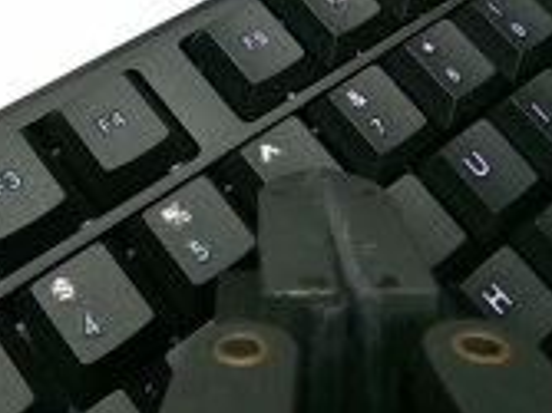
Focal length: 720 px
camera to the keys located at x=550, y=97 distance pls
13.0 centimetres.
distance from the keys located at x=550, y=97 to the spot at x=381, y=34?
3.3 centimetres.
What's the depth of the spot at x=77, y=279 in this frame?
10.1 centimetres.
Judging from the image, how far is the spot at x=14, y=160 from the spot at x=77, y=279?
2.1 centimetres.
Between the spot at x=388, y=308 and the spot at x=31, y=262, what's closest to the camera?
The spot at x=388, y=308.
the depth at the spot at x=381, y=34?
13.3 centimetres.
